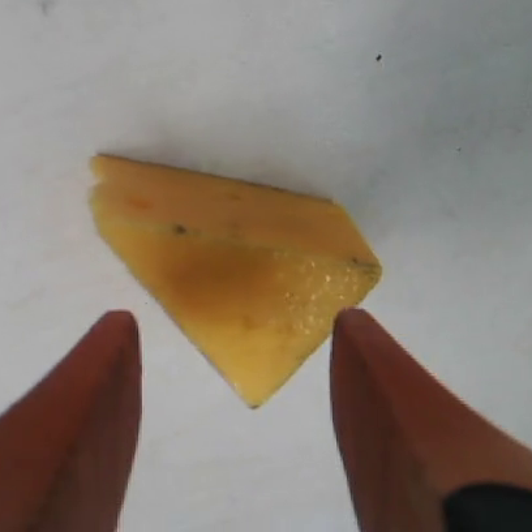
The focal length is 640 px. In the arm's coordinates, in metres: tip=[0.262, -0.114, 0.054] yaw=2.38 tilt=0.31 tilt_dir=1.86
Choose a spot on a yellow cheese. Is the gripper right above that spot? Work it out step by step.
Yellow cheese: at (252, 265)
Going straight down, the gripper lands at: (205, 278)
Gap right in the image ~ 0.011 m
Gap up in the image ~ 0.001 m
Image right, in the arm's axes = (cos(yaw), sin(yaw)) = (cos(2.38), sin(2.38)) = (-0.724, 0.690)
Image up, in the arm's axes = (-sin(yaw), cos(yaw)) = (-0.690, -0.724)
Move = gap right * image right + gap up * image up = 0.011 * (-0.724, 0.690) + 0.001 * (-0.690, -0.724) = (-0.009, 0.007) m
Target = tip + move = (0.262, -0.114) + (-0.009, 0.007) = (0.253, -0.107) m
Distance to move = sqrt((-0.009)**2 + 0.007**2) = 0.011 m
Lined up (within 0.02 m)? 0.011 < 0.02, so yes
